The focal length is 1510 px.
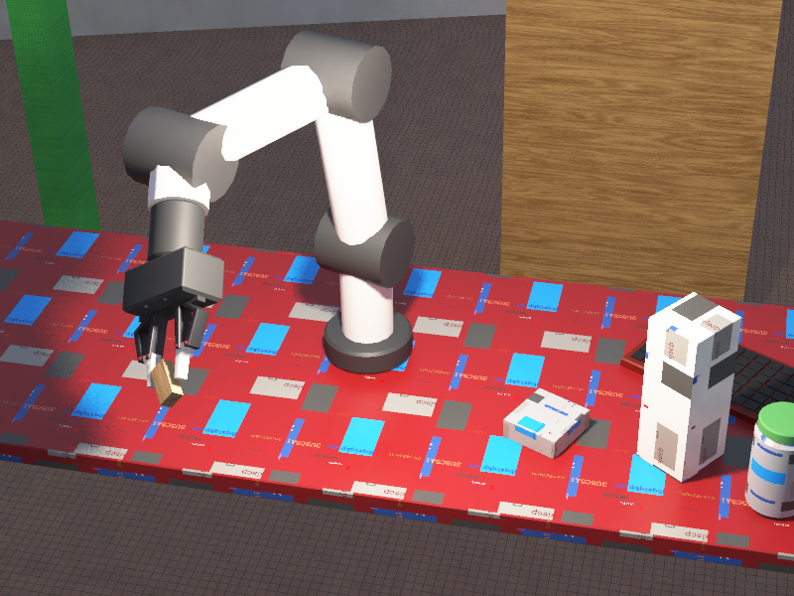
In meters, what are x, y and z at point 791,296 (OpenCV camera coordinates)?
(0.998, -0.004, 3.811)

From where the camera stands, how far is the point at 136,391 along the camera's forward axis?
6.578 ft

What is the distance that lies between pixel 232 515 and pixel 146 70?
2.234 m

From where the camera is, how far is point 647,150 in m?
3.345

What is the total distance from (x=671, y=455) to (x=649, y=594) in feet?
3.978

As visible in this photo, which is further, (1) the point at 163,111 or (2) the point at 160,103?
(2) the point at 160,103

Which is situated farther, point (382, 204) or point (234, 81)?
point (234, 81)

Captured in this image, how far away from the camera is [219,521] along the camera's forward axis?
10.362ft

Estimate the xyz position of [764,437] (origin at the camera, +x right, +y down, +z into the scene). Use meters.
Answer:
(0.421, 0.160, 1.726)

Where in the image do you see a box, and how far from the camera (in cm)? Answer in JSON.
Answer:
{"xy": [688, 385], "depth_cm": 175.2}

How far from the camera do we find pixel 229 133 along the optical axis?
173.2 cm

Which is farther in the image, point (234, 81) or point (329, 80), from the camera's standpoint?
point (234, 81)

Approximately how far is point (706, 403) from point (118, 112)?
327.6 centimetres

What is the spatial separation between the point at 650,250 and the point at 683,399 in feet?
5.740

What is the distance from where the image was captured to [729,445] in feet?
6.197

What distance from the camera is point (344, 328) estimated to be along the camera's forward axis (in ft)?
6.673

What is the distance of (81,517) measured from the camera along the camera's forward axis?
318.0 cm

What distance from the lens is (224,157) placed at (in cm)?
174.4
